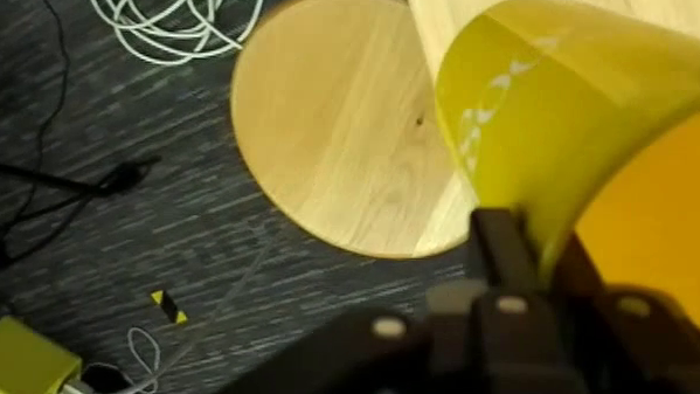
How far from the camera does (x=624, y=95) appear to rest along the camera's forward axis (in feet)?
0.513

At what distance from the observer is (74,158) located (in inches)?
80.88

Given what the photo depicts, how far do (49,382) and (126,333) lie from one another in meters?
1.324

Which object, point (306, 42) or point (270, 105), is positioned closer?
point (306, 42)

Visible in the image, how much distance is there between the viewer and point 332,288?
1996 mm

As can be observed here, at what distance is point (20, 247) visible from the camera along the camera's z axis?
7.528 feet

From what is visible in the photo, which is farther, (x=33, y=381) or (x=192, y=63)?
(x=192, y=63)

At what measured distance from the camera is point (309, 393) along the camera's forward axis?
0.105 meters

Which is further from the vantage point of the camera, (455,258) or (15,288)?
(15,288)

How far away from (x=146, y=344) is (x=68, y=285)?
258 millimetres

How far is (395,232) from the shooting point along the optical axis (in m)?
1.001

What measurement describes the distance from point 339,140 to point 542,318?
2.769 ft

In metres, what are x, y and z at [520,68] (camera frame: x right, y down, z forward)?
(0.040, -0.030, 0.200)

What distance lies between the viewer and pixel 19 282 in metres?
2.362

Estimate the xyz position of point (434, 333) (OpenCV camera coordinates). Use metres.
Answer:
(0.012, 0.020, 0.126)

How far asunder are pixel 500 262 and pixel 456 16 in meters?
0.385

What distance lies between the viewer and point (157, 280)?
7.135ft

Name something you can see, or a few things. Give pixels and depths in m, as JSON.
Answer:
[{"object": "round stool", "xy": [335, 115], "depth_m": 0.946}]
